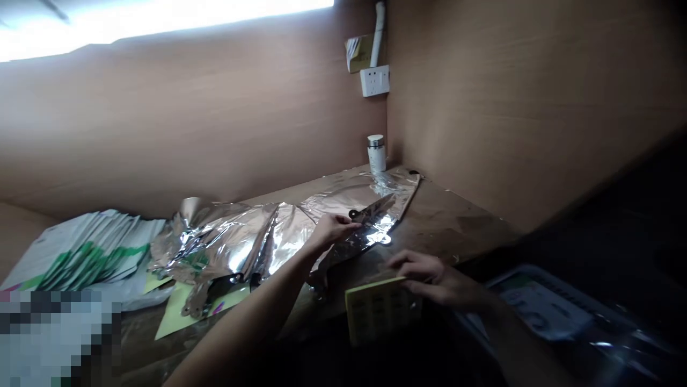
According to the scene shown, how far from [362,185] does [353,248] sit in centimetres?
31.2

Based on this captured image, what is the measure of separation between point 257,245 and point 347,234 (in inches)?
10.07

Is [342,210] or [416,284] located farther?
[342,210]

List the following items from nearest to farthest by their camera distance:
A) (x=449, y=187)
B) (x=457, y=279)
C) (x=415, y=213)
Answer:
(x=457, y=279)
(x=415, y=213)
(x=449, y=187)

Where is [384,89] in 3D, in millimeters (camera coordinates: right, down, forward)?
(119, -444, 547)

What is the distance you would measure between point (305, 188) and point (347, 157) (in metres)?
0.255

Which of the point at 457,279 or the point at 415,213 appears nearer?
the point at 457,279

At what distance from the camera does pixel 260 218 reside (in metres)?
0.512

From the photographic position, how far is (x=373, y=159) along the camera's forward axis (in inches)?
25.53

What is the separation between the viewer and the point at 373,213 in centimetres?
47.0

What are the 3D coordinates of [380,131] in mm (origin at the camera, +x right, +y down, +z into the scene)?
(135, -331, 687)

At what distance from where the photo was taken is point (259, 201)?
69.9cm

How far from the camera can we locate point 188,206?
549 mm

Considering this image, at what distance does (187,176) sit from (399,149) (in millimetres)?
838

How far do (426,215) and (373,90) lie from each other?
0.542m

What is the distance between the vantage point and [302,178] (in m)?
0.741

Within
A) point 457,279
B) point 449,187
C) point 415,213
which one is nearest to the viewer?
point 457,279

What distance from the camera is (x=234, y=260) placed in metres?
0.401

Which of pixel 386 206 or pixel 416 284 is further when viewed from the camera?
pixel 386 206

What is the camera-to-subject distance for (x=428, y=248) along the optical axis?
40.1 cm

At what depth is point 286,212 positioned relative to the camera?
55.9 centimetres

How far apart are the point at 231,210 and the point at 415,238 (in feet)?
2.099

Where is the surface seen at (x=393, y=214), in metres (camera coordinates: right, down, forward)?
(0.136, 0.086, 0.495)
